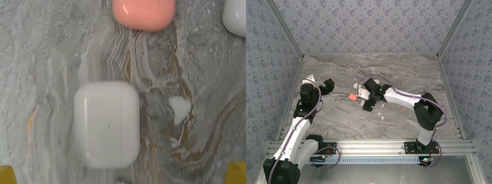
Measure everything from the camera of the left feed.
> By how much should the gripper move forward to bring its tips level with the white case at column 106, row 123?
1.8 inches
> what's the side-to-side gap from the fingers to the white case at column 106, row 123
left 0.3 inches
